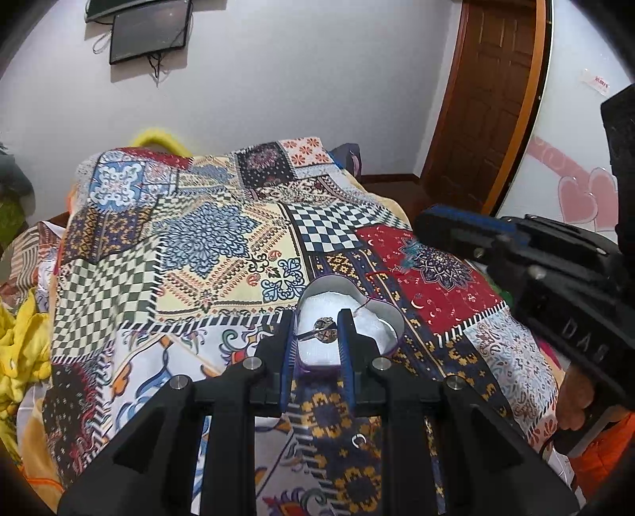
lens-to-surface at column 326, row 293 distance ... 0.237 metres
depth reading for the patchwork bedspread at column 199, row 246 ... 0.265 metres
the heart-shaped jewelry box at column 381, row 318 distance from viewpoint ... 0.217 metres
depth at the surface at column 189, row 83 ... 0.863 metres
measured depth of the wooden door at column 492, row 103 ... 1.151 metres
